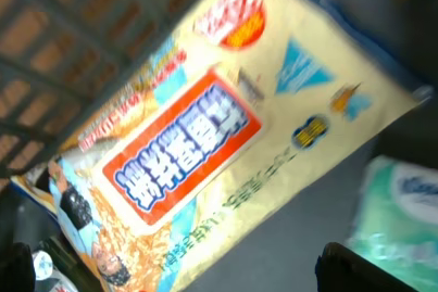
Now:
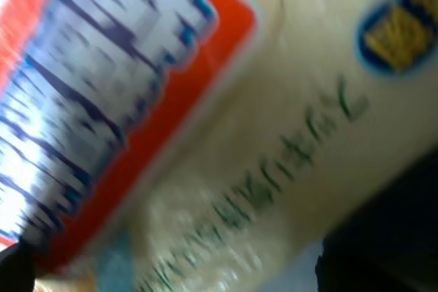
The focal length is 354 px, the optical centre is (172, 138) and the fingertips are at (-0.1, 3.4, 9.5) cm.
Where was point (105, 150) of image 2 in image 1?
[197, 162]
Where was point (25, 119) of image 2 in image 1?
[167, 144]
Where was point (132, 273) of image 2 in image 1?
[192, 221]
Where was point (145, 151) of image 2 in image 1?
[213, 164]
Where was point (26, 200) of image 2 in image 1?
[151, 180]
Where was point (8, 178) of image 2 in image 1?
[148, 169]
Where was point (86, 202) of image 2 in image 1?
[180, 184]
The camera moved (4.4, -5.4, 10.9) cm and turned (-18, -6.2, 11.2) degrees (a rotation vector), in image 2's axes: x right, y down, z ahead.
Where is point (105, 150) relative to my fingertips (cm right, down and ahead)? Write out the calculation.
In image 1: (197, 162)
Lens distortion: small
Without the rotation = (197, 162) rotated by (18, 6.2, -11.2) degrees = (231, 40)
Disparity in x = 231 - 105 = 126 px
Pixels from centre = 231 - 172 = 59 px
Depth = (focal length · move right - pixels from centre · move ahead) / disparity = (354 · 4.4 - 59 · 10.9) / 126 = (1557.6 - 643.1) / 126 = 914.5 / 126 = 7.3 cm
Right of the camera = (x - centre x) · depth / focal length = (105 - 172) · 7.3 / 354 = -1.4 cm
Down from the camera = (y - centre y) · depth / focal length = (150 - 138) · 7.3 / 354 = 0.2 cm
Offset = (right, down, depth) - fingertips = (-1.4, 0.2, 7.3) - (-0.1, 3.4, 9.5) = (-1.3, -3.2, -2.2) cm
Between the fingers? no
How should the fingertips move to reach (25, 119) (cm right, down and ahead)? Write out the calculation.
In image 1: (167, 144)
Lens distortion: small
Without the rotation = (167, 144) rotated by (18, 6.2, -11.2) degrees = (196, 27)
Disparity in x = 196 - 25 = 171 px
Pixels from centre = 196 - 172 = 24 px
Depth = (focal length · move right - pixels from centre · move ahead) / disparity = (354 · 4.4 - 24 · 10.9) / 171 = (1557.6 - 261.6) / 171 = 1296 / 171 = 7.6 cm
Right of the camera = (x - centre x) · depth / focal length = (25 - 172) · 7.6 / 354 = -3.2 cm
Down from the camera = (y - centre y) · depth / focal length = (119 - 138) · 7.6 / 354 = -0.4 cm
Offset = (right, down, depth) - fingertips = (-3.2, -0.4, 7.6) - (-0.1, 3.4, 9.5) = (-3.1, -3.8, -1.9) cm
Between the fingers? no
